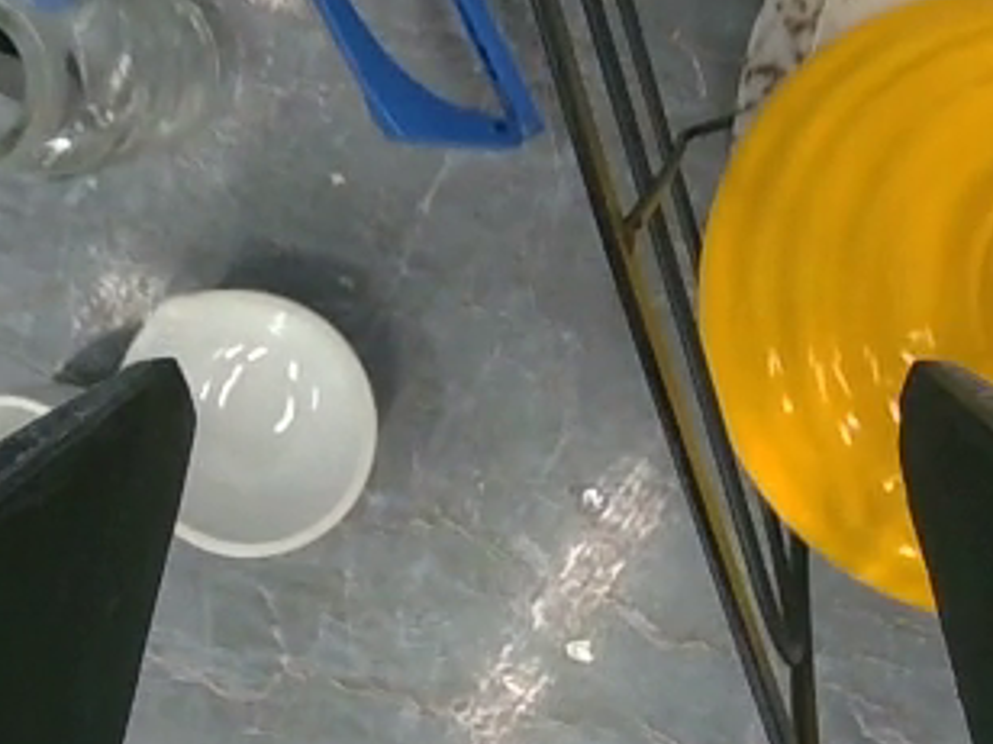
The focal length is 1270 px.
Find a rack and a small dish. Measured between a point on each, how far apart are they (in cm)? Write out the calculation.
Rack: pixel (633, 146), depth ≈ 29.9 cm
Small dish: pixel (282, 391), depth ≈ 30.5 cm
Offset across the image ≈ 10.3 cm
Depth offset = 30.5 - 29.9 = 0.6 cm
Straight-line distance = √(offset across the image² + depth offset²) = √(10.3² + 0.6²) = 10.3 cm
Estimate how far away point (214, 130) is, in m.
0.315
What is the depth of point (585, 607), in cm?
32.3
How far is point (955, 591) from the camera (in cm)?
12.9
